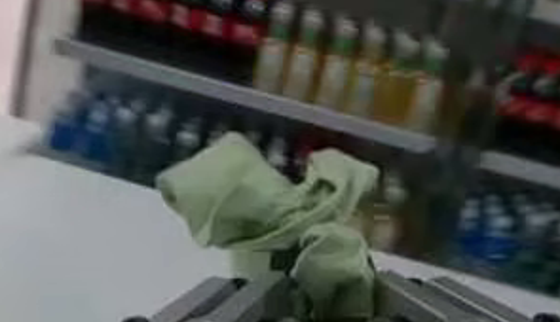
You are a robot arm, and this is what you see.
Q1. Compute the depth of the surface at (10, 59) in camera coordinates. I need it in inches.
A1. 83.3 in, roughly.

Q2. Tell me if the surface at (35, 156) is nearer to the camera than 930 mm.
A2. yep

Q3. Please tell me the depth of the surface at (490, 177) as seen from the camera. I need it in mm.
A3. Somewhere near 1697 mm.

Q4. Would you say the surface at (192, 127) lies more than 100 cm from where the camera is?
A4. yep

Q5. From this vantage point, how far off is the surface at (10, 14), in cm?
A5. Depth: 206.6 cm.

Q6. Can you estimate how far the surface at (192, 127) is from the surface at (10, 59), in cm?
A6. My estimate is 96.7 cm.

